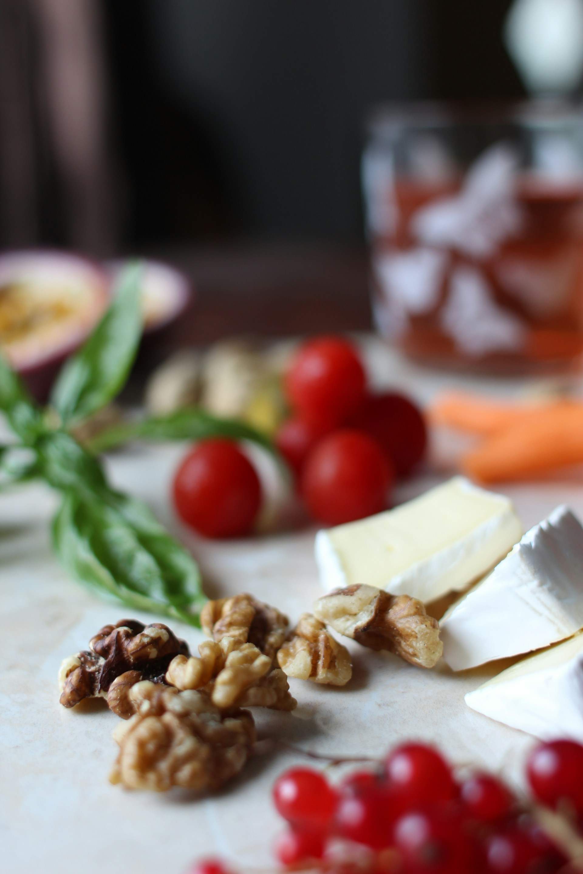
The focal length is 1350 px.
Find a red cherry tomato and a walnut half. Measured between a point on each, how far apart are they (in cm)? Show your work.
Red cherry tomato: pixel (217, 489), depth ≈ 35.0 cm
Walnut half: pixel (179, 740), depth ≈ 25.7 cm
Offset across the image ≈ 4.4 cm
Depth offset = 35.0 - 25.7 = 9.3 cm
Total distance = √(offset across the image² + depth offset²) = √(4.4² + 9.3²) = 10.3 cm
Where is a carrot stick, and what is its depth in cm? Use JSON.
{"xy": [488, 412], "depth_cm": 41.2}
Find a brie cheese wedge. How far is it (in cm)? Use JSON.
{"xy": [422, 543], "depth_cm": 30.4}
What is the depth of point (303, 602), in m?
0.319
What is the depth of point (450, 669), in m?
0.289
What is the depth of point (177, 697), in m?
0.265
